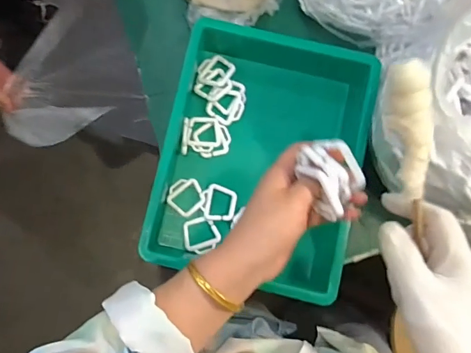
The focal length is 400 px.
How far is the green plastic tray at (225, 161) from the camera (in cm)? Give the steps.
Opposite edges: (322, 43), (269, 293)
Actual size ≈ 36.8 cm
Size in pixels = sqrt((322 - 269)^2 + (293 - 43)^2) = 256 px
Distance from the camera = focal length * actual size / size in pixels = 400 * 36.8 / 256 = 57.5 cm
